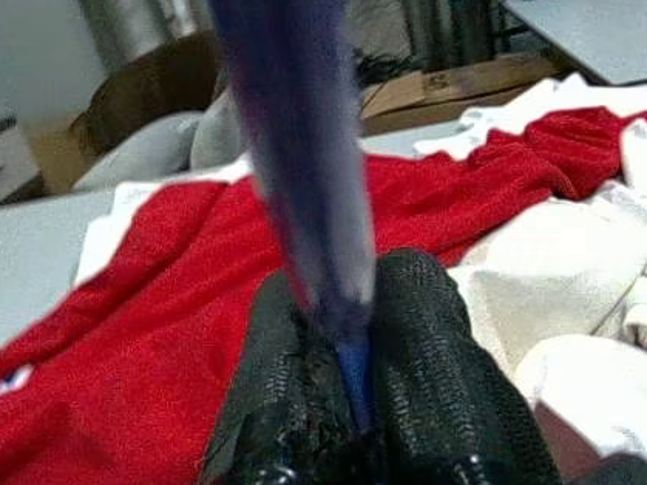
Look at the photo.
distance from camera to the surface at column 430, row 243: 31.8 cm
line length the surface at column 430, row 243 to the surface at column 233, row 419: 26.2 cm
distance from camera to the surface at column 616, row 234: 31.0 cm
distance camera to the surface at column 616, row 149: 43.2 cm
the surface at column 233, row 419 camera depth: 6.4 cm
